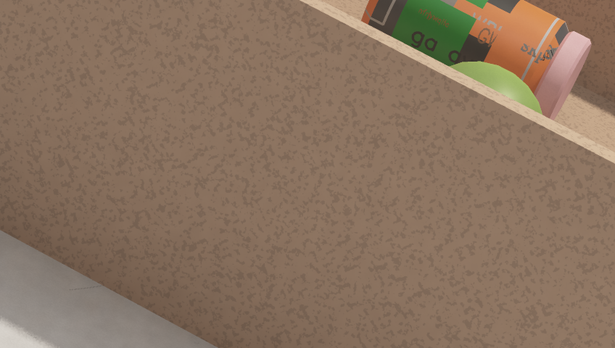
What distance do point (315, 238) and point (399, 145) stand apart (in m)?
0.062

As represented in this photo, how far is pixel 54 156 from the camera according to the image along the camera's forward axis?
1302mm

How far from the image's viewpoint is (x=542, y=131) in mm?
1230

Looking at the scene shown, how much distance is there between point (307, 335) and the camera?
1290 millimetres

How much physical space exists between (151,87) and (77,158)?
52mm

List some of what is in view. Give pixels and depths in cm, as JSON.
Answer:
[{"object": "jar", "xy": [490, 40], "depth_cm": 168.5}]

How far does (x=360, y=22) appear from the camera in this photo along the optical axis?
4.107ft

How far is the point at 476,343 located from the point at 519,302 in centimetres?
2.9

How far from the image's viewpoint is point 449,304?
1265 mm

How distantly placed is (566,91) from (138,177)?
0.487 meters

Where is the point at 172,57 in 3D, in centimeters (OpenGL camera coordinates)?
(-6.1, 5.3, -127.1)

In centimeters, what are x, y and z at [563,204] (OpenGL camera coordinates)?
(11.2, -1.4, -123.6)

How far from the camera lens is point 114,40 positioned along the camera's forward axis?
4.191 feet

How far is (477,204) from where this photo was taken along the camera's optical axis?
4.094 ft

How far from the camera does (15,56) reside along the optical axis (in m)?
1.294
